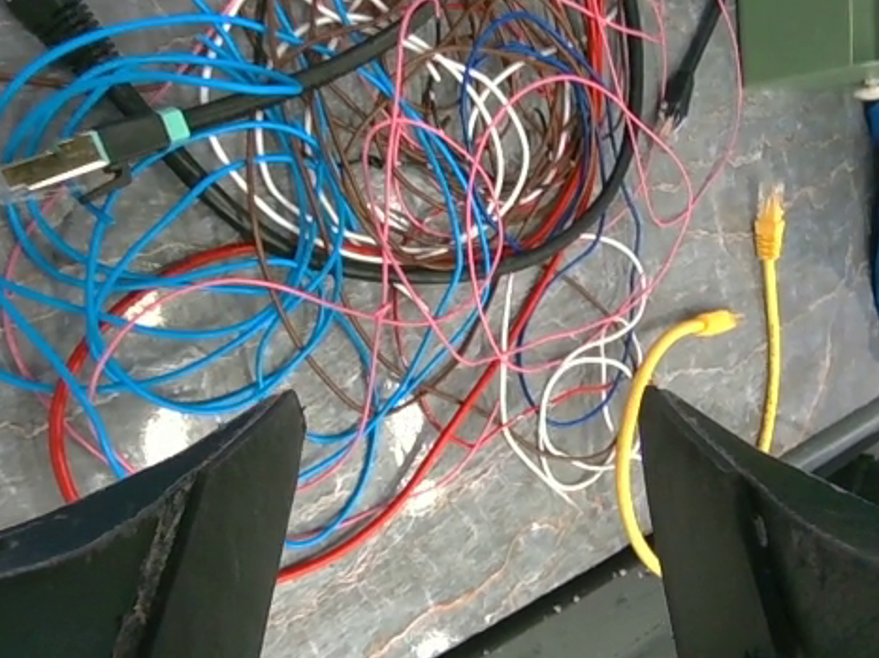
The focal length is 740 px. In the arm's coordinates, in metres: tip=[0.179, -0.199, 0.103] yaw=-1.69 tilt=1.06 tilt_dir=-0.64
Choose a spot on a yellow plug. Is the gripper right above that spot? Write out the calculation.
Yellow plug: at (770, 222)
Going straight down, the gripper lands at: (265, 378)
Gap right in the picture ~ 0.305 m
Gap up in the picture ~ 0.066 m
Picture right, in the arm's axes = (cos(yaw), sin(yaw)) = (cos(-1.69), sin(-1.69)) = (-0.119, -0.993)
Picture up, in the arm's axes = (-sin(yaw), cos(yaw)) = (0.993, -0.119)
Move = gap right * picture right + gap up * picture up = 0.305 * (-0.119, -0.993) + 0.066 * (0.993, -0.119) = (0.029, -0.311) m
Target = tip + move = (0.179, -0.199) + (0.029, -0.311) = (0.208, -0.510) m
Length of the move = sqrt(0.029**2 + (-0.311)**2) = 0.312 m
Lined up (within 0.02 m)? 0.312 >= 0.02, so no
